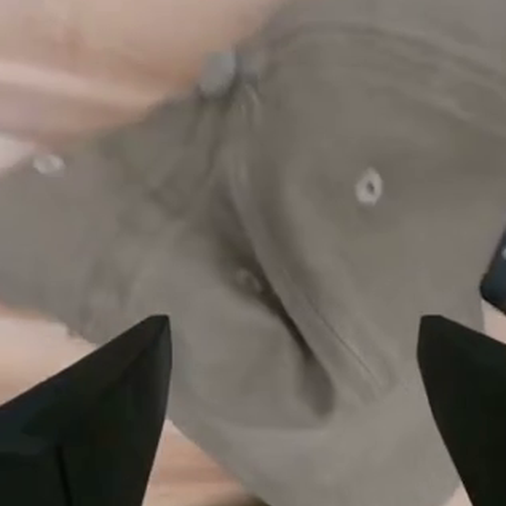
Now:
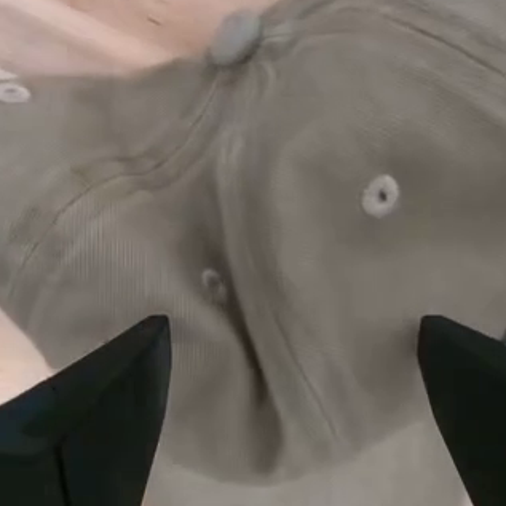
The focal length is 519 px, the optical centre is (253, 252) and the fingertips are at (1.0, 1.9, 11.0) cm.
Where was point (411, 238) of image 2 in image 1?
[398, 216]
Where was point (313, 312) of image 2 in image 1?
[339, 290]
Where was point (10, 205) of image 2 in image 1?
[79, 259]
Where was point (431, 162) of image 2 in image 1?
[402, 151]
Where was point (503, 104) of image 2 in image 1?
[448, 96]
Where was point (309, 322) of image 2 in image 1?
[337, 299]
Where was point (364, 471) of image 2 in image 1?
[401, 402]
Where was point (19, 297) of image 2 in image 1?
[101, 329]
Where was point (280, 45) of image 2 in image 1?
[258, 73]
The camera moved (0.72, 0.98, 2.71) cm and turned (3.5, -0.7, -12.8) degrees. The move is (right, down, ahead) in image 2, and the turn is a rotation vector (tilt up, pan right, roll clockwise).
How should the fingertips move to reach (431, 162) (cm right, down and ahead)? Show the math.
Same point in image 1: (402, 151)
Lens distortion: small
Corrected for the turn = (402, 151) rotated by (-3.5, 0.7, 12.8) degrees = (423, 219)
Shift in y = 219 - 162 = 57 px
Pixels from centre = 219 - 252 = -33 px
Depth = (focal length * move down - pixels from centre * move ahead) / shift = (519 * 0.98 - (-33) * 2.71) / 57 = (508.62 - (-89.43)) / 57 = 598.05 / 57 = 10.5 cm
Right of the camera = (x - centre x) * depth / focal length = (431 - 253) * 10.5 / 519 = 3.6 cm
Down from the camera = (y - centre y) * depth / focal length = (162 - 252) * 10.5 / 519 = -1.8 cm
From the fingertips = (right, down, depth) - fingertips = (3.6, -1.8, 10.5) - (1.0, 1.9, 11.0) = (2.6, -3.7, -0.5) cm
Would closing now pinch that exact spot? no
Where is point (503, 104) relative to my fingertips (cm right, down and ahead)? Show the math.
Same point in image 1: (448, 96)
Lens distortion: small
Corrected for the turn = (448, 96) rotated by (-3.5, 0.7, 12.8) degrees = (479, 176)
Shift in y = 176 - 104 = 72 px
Pixels from centre = 176 - 252 = -76 px
Depth = (focal length * move down - pixels from centre * move ahead) / shift = (519 * 0.98 - (-76) * 2.71) / 72 = (508.62 - (-205.96)) / 72 = 714.58 / 72 = 9.9 cm
Right of the camera = (x - centre x) * depth / focal length = (503 - 253) * 9.9 / 519 = 4.8 cm
Down from the camera = (y - centre y) * depth / focal length = (104 - 252) * 9.9 / 519 = -2.8 cm
From the fingertips = (right, down, depth) - fingertips = (4.8, -2.8, 9.9) - (1.0, 1.9, 11.0) = (3.8, -4.7, -1.1) cm
Would closing now pinch that exact spot? no
